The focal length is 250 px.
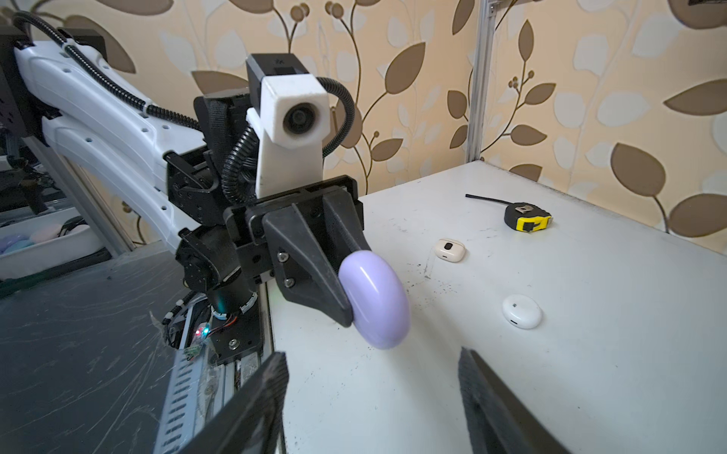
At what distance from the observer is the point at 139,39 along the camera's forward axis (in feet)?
1.512

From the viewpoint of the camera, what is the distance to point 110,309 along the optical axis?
0.463 meters

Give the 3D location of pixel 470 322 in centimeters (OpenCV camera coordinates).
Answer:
(14.6, 13.5, 36.8)

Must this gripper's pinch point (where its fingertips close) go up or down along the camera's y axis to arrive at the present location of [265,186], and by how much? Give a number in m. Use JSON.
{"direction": "up", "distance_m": 0.075}

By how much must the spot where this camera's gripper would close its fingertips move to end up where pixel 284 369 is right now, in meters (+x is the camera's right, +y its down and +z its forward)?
(-0.033, 0.002, 0.001)

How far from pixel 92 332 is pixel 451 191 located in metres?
0.781

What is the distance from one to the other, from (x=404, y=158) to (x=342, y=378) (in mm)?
628

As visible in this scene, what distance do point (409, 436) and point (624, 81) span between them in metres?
0.690

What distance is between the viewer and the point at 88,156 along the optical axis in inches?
11.91

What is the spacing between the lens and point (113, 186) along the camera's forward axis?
31.7cm

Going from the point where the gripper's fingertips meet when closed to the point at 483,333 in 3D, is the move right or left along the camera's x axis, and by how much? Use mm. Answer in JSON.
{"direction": "right", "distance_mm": 157}

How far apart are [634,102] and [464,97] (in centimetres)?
40.3

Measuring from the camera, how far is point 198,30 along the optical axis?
48.7cm

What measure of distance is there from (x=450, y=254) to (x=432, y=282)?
6.3cm

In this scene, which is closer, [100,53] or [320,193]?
[320,193]

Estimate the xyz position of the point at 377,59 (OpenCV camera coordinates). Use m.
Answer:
(0.020, -0.384, 0.643)

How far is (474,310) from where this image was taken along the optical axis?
0.382 m

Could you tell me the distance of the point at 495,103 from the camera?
0.773m

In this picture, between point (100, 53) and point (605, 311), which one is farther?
point (605, 311)

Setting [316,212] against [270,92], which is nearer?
[270,92]

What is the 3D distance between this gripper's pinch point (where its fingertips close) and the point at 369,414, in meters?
0.245

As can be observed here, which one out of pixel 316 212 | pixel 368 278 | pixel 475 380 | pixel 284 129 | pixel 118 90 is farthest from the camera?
pixel 118 90

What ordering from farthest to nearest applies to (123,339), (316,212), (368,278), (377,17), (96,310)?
(377,17), (96,310), (123,339), (316,212), (368,278)

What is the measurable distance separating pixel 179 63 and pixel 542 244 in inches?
30.56

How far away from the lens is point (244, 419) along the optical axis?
6.7 centimetres

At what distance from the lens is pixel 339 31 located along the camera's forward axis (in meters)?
0.583

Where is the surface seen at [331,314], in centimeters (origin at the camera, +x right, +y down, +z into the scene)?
(-2.3, 5.2, 15.5)
